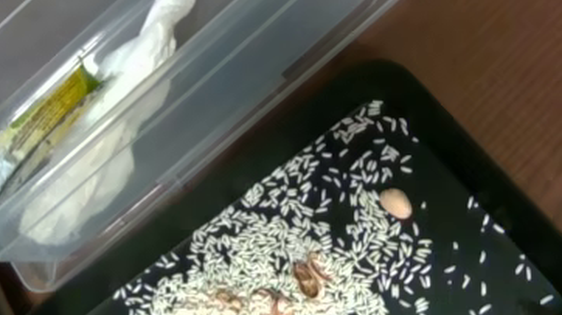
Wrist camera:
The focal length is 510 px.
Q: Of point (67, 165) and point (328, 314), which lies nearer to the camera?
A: It looks like point (67, 165) is nearer.
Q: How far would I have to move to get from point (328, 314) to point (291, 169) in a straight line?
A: Close to 86 millimetres.
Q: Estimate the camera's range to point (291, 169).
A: 305 millimetres or so.
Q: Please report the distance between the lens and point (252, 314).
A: About 288 millimetres.
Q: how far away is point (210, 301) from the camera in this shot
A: Looks like 295 millimetres.
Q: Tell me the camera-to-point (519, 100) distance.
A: The depth is 285 millimetres.
